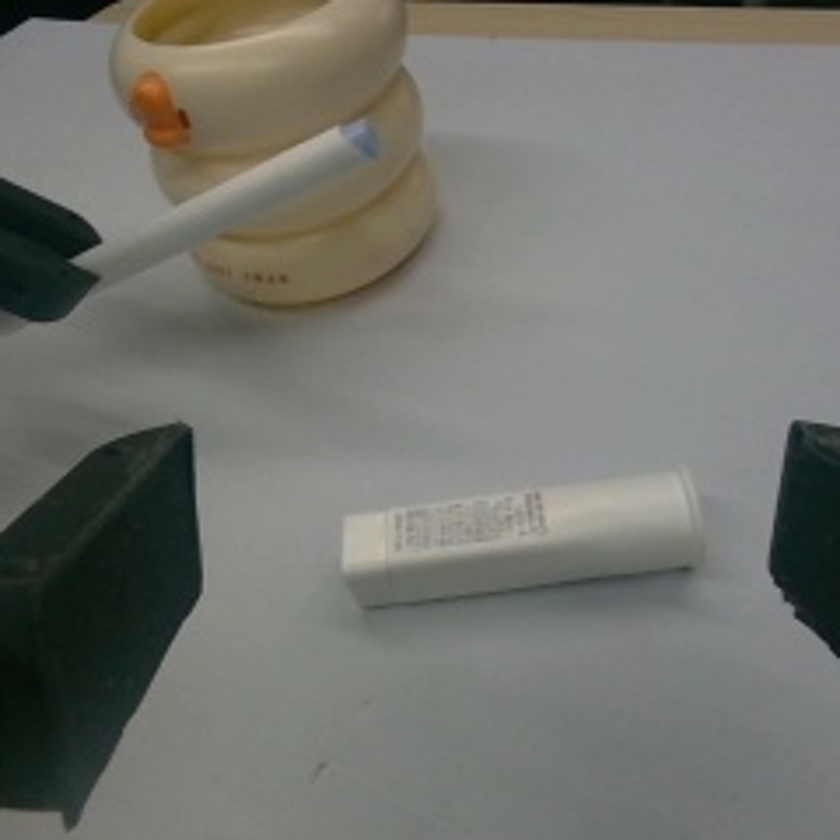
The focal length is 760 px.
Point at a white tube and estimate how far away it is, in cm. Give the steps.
Location: (526, 537)
Opposite edges: (346, 562), (696, 517)
Size in the image = √((696 - 346)² + (562 - 517)²) = 353 px
Physical size ≈ 8.5 cm
Distance from the camera = focal length · physical size / size in the image = 760 · 8.5 / 353 = 18.3 cm
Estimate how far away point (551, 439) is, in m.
0.230
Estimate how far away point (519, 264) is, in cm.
28.7
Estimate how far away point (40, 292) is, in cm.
22.2
